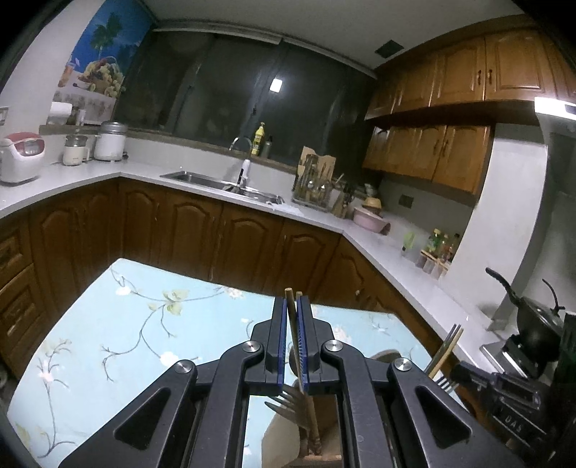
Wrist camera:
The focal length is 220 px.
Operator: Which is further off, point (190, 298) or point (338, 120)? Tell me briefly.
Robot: Point (338, 120) is further away.
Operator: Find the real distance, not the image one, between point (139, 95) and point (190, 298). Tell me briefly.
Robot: About 1.93 meters.
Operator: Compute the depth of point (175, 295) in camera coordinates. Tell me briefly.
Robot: I'd say 0.37 meters.
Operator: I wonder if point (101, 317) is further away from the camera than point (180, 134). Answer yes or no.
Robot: no
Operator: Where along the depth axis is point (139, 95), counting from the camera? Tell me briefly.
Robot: The camera is 1.31 meters from point (139, 95).
